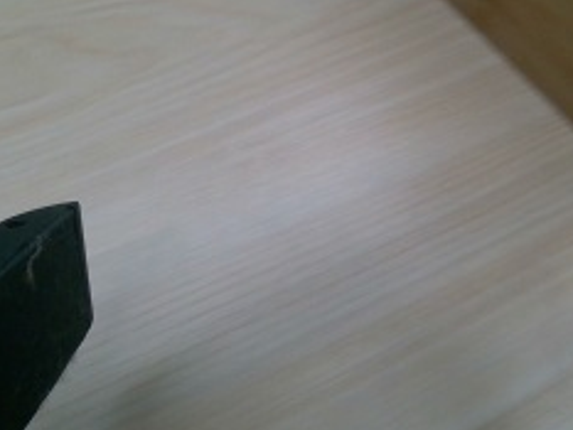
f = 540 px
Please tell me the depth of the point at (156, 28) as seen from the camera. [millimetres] 164 mm from the camera.
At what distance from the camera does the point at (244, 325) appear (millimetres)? Roughly 117 mm.
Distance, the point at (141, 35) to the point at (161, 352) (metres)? They're about 0.099 m apart.
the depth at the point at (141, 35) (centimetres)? Around 16.2 cm.
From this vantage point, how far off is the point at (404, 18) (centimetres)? About 17.3 cm.
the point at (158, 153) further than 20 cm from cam no
